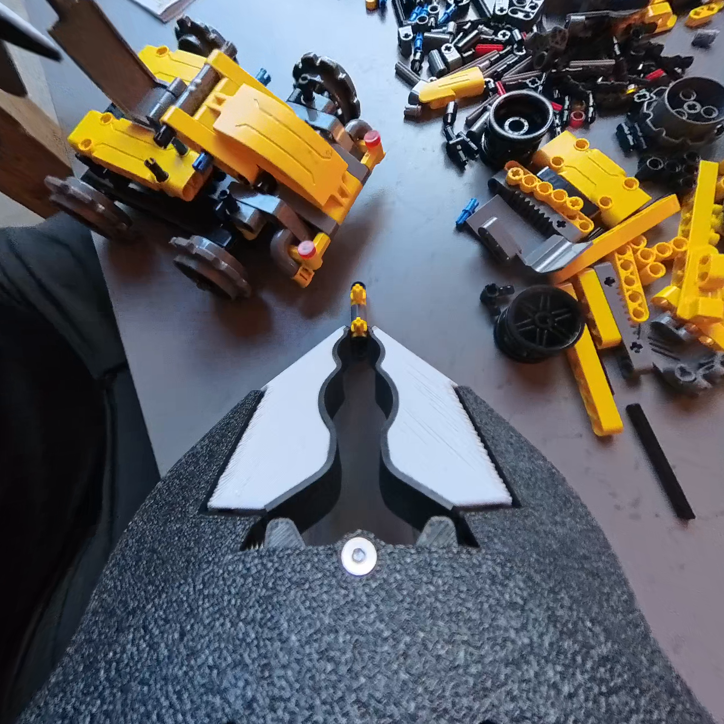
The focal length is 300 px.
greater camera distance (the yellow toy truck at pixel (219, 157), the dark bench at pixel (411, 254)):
dark bench
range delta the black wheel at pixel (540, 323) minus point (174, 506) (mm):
70
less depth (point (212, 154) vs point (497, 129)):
point (212, 154)
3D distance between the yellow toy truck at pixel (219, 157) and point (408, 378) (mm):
119
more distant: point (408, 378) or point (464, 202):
point (464, 202)
